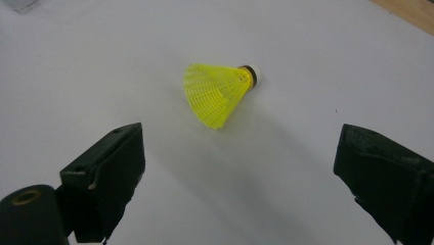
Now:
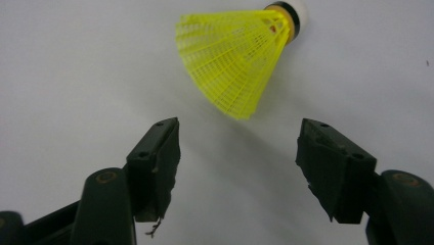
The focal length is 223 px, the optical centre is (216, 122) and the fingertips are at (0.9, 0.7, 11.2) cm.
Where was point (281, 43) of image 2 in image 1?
[245, 88]
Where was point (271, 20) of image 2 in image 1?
[240, 74]
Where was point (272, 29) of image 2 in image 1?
[240, 79]
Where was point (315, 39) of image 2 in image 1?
[268, 89]
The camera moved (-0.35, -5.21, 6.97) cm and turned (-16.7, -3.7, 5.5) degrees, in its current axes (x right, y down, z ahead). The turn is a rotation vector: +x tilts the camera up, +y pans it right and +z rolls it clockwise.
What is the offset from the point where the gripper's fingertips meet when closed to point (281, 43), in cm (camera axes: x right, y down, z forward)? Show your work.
In image 1: (245, 88)
Lens distortion: small
Without the rotation = (245, 88) rotated by (16.7, 3.7, -5.5) degrees = (256, 12)
Disparity in y = 12 - 43 = -31 px
Pixels from centre = 12 - 122 = -110 px
Depth = (focal length · move down - pixels from centre · move ahead) / disparity = (223 · (-5.21) - (-110) · 6.97) / (-31) = (-1161.83 - (-766.7)) / (-31) = -395.13 / (-31) = 12.7 cm
Right of the camera = (x - centre x) · depth / focal length = (281 - 216) · 12.7 / 223 = 3.7 cm
Down from the camera = (y - centre y) · depth / focal length = (43 - 122) · 12.7 / 223 = -4.5 cm
Offset = (right, down, depth) - fingertips = (3.7, -4.5, 12.7) - (0.9, 0.7, 11.2) = (2.8, -5.2, 1.5) cm
Would the fingertips close on that exact spot? no
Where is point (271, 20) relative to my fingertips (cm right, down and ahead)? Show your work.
In image 1: (240, 74)
Lens distortion: small, but the shift is too small to rely on once the turn is undone
Estimated depth ≈ 12.3 cm
Right of the camera = (x - centre x) · depth / focal length = (271 - 216) · 12.3 / 223 = 3.0 cm
Down from the camera = (y - centre y) · depth / focal length = (20 - 122) · 12.3 / 223 = -5.6 cm
Offset = (right, down, depth) - fingertips = (3.0, -5.6, 12.3) - (0.9, 0.7, 11.2) = (2.1, -6.3, 1.1) cm
Would the fingertips close on that exact spot? no
